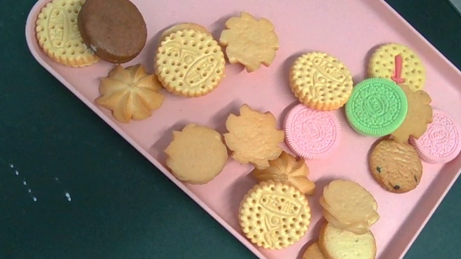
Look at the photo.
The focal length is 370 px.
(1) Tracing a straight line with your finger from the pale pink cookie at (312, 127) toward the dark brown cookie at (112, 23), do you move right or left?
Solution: left
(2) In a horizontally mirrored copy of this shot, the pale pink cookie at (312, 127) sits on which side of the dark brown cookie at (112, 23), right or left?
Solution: left
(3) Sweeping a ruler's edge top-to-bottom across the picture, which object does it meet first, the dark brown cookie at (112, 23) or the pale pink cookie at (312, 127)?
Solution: the dark brown cookie
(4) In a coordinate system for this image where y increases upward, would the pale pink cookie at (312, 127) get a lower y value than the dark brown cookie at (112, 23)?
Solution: yes
